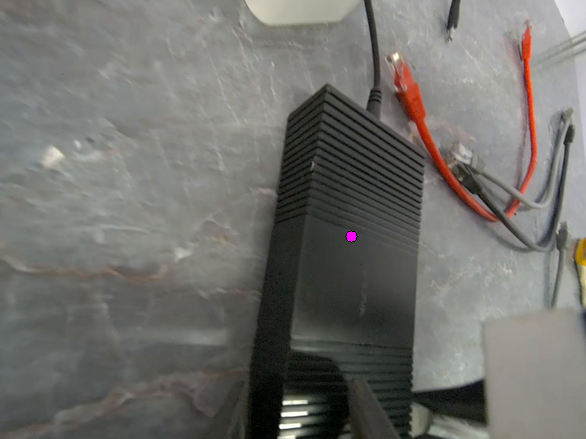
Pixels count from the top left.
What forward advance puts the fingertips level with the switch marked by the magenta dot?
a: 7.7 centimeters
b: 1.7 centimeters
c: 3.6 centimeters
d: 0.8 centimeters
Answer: c
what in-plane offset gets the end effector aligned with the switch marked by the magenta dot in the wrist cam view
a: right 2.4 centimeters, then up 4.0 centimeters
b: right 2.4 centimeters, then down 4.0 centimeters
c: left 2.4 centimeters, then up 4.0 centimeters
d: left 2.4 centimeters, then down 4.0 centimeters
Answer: a
